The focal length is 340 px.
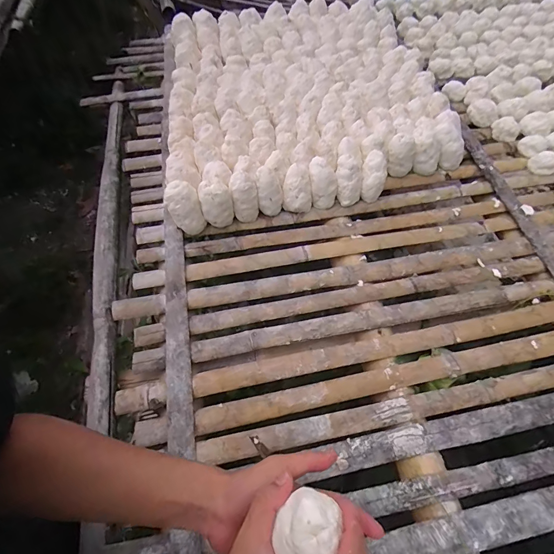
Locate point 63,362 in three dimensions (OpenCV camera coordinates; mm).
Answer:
(-815, 325, 1284)

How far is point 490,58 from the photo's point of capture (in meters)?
1.178

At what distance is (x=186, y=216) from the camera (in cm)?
77.2

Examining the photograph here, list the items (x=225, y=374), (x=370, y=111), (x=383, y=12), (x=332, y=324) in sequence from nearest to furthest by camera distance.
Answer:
(x=225, y=374) < (x=332, y=324) < (x=370, y=111) < (x=383, y=12)

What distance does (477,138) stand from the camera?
1.035 m

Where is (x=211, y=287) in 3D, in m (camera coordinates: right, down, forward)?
(-0.146, 0.023, 0.751)

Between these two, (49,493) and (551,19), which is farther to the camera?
(551,19)

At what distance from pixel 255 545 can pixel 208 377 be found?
1.218 feet

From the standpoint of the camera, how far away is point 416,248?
2.762 ft

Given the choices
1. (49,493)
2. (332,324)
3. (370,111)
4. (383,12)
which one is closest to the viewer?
(49,493)

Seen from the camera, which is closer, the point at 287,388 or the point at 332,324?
the point at 287,388

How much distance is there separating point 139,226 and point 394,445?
2.359ft

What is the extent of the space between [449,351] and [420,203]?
39.7cm

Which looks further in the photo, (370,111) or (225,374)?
(370,111)

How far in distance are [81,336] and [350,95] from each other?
1.314 meters

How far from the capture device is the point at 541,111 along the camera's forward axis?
1037mm

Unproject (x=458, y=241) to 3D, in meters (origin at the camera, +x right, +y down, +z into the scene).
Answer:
(0.444, -0.090, 0.853)

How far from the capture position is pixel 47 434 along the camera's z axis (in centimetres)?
32.7

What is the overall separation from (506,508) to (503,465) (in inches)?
2.44

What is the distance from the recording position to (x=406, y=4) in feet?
4.459

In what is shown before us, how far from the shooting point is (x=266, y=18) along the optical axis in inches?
49.10

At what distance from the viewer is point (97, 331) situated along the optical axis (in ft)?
2.223

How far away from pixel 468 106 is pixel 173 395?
117.8 centimetres
